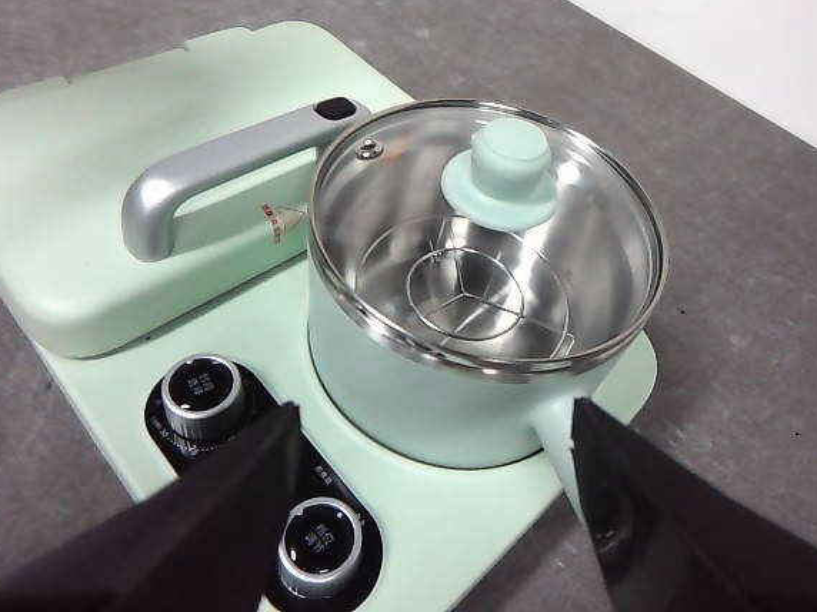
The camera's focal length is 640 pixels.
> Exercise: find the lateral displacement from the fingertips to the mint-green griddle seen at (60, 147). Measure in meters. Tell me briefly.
Best guess: 0.196 m to the left.
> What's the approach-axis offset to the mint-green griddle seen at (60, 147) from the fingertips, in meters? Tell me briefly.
About 0.234 m, forward only.
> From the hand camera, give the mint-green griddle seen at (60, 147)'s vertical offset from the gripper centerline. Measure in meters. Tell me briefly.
You need 0.008 m up.
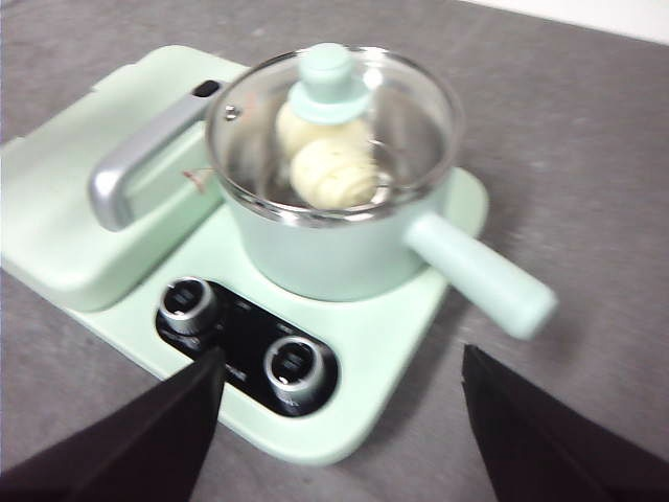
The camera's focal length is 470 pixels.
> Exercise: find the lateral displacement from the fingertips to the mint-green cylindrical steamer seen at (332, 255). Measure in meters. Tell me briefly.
Best guess: 0.006 m to the left.
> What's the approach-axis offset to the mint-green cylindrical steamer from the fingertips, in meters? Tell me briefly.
About 0.149 m, forward only.
